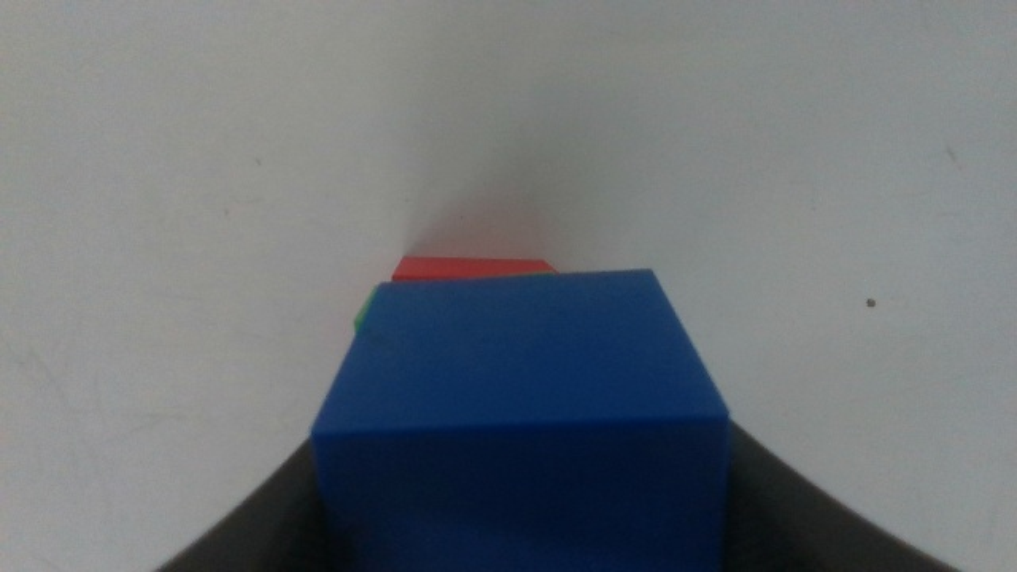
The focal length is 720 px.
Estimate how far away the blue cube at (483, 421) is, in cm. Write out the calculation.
True span: about 5.8 cm
Edges: (317, 421), (728, 421)
Apparent span = 728 - 317 = 411 px
Depth = focal length * true span / apparent span = 720 * 5.8 / 411 = 10.2 cm
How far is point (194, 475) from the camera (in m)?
0.251
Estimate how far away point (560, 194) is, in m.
0.253
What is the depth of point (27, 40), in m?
0.226
